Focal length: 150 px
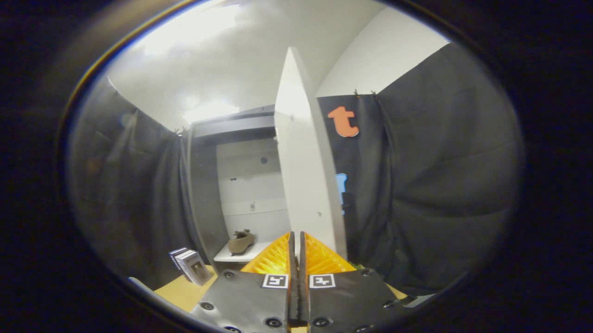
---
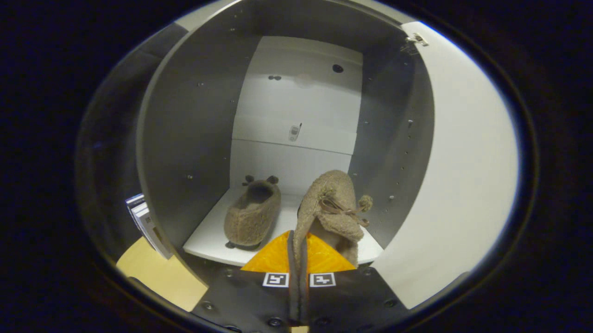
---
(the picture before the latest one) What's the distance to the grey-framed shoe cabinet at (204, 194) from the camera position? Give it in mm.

516 mm

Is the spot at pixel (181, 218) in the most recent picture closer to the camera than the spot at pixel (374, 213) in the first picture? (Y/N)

Y

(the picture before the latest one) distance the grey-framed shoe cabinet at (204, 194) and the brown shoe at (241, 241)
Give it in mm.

258 mm

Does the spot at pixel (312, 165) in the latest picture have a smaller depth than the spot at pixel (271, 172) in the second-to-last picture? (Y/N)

Y

